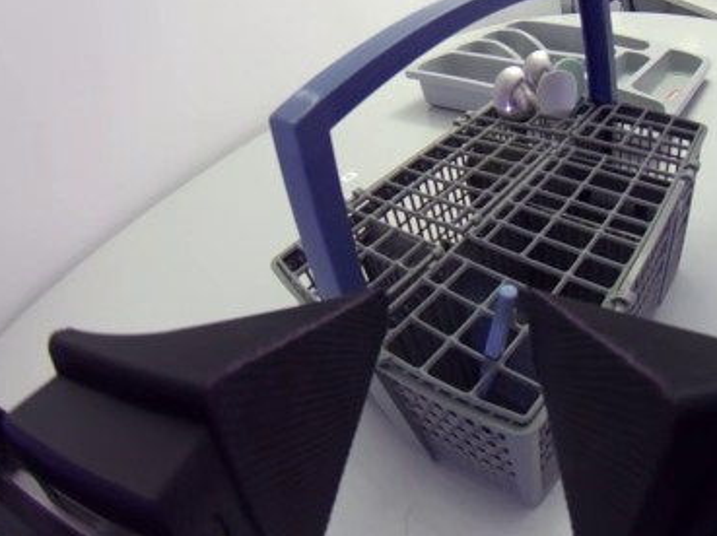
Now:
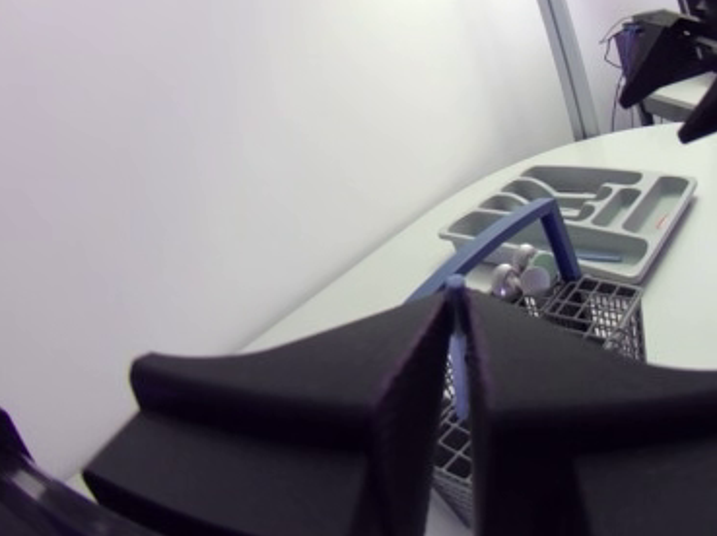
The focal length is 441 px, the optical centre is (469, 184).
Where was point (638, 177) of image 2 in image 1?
[644, 45]
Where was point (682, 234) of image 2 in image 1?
[697, 110]
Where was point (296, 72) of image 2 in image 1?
out of view
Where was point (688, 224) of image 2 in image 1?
[702, 103]
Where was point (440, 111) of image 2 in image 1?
out of view
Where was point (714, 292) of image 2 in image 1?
out of view
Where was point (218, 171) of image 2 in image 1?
out of view
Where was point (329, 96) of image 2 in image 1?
out of view
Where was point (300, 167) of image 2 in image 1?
out of view
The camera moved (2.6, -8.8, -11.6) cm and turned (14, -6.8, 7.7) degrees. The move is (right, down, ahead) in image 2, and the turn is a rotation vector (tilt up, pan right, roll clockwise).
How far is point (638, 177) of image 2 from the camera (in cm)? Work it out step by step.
Match in image 1: (644, 45)
Lens distortion: too large to triangulate
Depth ≈ 74.3 cm
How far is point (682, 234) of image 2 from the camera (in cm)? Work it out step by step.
Match in image 1: (697, 110)
Lens distortion: too large to triangulate
Depth ≈ 59.9 cm
